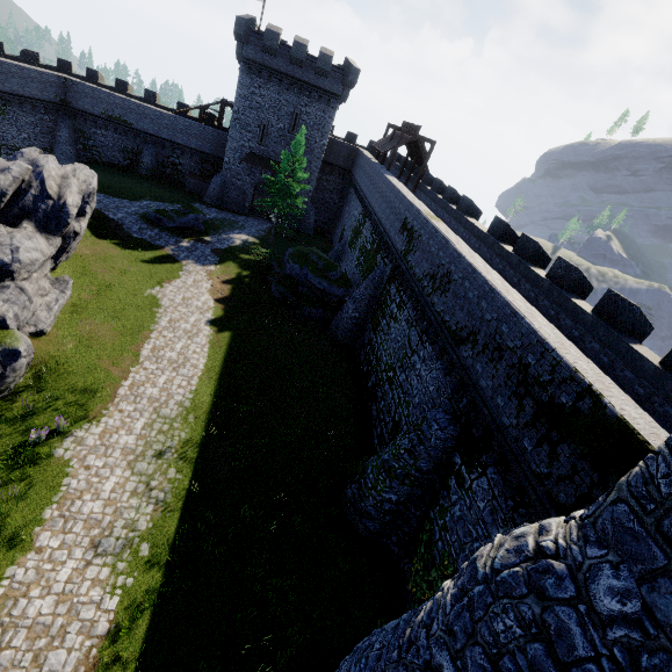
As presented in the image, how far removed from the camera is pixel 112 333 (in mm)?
18613

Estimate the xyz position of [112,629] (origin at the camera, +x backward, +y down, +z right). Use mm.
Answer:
(-9947, 7667, -5851)

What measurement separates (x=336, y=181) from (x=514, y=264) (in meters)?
31.7

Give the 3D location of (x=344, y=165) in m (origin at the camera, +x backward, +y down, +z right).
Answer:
(-42.42, -19.77, 0.98)

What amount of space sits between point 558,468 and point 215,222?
1404 inches

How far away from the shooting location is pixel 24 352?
1445 cm

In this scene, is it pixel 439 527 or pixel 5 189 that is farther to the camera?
pixel 5 189

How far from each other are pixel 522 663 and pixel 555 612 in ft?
2.60

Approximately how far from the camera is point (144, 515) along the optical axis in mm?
12509

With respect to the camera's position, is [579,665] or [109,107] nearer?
[579,665]

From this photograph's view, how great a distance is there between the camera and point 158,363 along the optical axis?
1828cm

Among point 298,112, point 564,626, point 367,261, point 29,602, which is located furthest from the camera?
point 298,112

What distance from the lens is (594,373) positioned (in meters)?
8.42

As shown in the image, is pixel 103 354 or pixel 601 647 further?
pixel 103 354

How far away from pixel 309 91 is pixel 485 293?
111ft

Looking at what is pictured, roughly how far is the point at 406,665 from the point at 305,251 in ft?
92.1

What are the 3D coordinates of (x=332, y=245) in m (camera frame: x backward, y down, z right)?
(-44.28, -10.92, -0.37)

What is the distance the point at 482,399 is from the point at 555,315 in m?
5.81

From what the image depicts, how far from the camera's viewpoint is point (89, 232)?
2546 centimetres

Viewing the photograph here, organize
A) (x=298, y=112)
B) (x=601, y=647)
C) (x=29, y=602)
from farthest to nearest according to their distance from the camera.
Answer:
(x=298, y=112) → (x=29, y=602) → (x=601, y=647)

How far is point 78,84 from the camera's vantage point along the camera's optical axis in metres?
37.1

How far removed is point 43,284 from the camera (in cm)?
1746

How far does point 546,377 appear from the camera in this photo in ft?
29.5
